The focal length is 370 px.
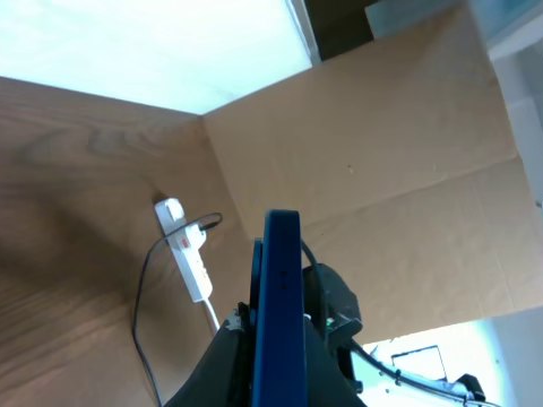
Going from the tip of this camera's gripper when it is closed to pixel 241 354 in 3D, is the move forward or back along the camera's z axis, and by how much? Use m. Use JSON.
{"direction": "back", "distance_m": 0.021}

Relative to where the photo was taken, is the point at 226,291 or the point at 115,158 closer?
the point at 115,158

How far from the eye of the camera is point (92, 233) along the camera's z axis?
0.519 meters

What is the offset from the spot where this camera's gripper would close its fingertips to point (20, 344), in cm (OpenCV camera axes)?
(-25.4, 10.9, 27.5)

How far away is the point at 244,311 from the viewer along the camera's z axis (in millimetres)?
91

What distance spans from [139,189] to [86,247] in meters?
0.190

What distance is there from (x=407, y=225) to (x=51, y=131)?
843 mm

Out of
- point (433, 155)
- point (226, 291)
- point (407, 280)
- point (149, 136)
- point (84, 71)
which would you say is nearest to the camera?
point (84, 71)

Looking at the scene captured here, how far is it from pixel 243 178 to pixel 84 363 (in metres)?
0.717

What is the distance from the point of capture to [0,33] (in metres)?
0.373

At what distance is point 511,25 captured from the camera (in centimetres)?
225.9

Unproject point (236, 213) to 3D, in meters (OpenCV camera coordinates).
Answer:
(-0.103, 0.029, 1.109)

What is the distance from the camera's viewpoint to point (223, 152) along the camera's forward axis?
3.581ft

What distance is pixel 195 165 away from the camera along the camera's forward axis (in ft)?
3.085

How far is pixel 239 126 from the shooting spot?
1.069m

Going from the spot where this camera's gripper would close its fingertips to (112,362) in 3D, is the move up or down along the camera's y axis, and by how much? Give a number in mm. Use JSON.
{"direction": "down", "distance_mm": 173}

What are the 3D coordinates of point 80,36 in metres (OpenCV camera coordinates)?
(-0.228, -0.199, 0.436)

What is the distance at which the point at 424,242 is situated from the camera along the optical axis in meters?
0.985

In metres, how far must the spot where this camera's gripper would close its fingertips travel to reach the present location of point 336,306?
0.240

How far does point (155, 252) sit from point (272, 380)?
62.1cm

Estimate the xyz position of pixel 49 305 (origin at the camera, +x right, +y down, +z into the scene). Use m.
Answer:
(-0.253, 0.117, 0.415)

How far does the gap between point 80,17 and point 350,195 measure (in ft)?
2.526

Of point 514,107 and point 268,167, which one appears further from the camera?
point 514,107

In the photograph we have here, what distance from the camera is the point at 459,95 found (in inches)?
35.80

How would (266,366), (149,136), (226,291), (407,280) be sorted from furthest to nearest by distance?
(407,280)
(226,291)
(149,136)
(266,366)

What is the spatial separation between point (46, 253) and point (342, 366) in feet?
1.194

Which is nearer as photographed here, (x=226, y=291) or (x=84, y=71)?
(x=84, y=71)
